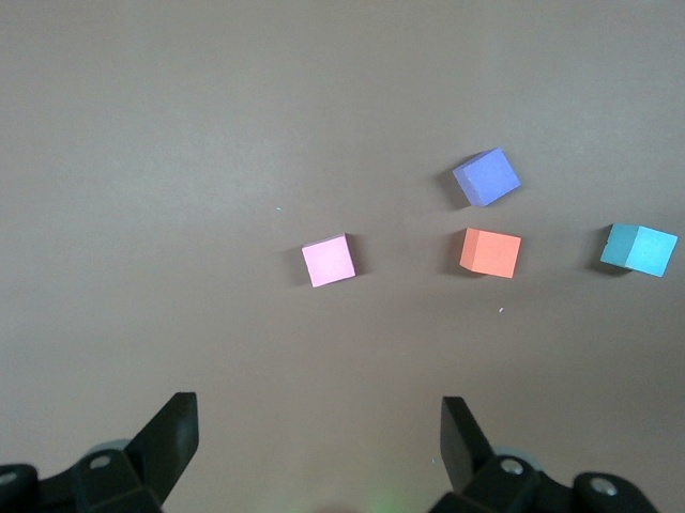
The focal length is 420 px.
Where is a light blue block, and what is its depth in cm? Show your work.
Pixel: (638, 248)
Endpoints: (633, 270), (644, 226)
Size in pixels = sqrt((644 - 633)^2 + (270 - 226)^2) = 45 px
Actual size: about 6.4 cm
Distance = focal length * actual size / size in pixels = 420 * 6.4 / 45 = 59.7 cm
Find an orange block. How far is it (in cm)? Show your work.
Pixel: (488, 253)
Endpoints: (464, 248), (516, 258)
Size in pixels = sqrt((516 - 464)^2 + (258 - 248)^2) = 53 px
Actual size: about 7.5 cm
Distance = focal length * actual size / size in pixels = 420 * 7.5 / 53 = 59.4 cm
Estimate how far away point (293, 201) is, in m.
0.644
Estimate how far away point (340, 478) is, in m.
0.713
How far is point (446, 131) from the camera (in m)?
0.627
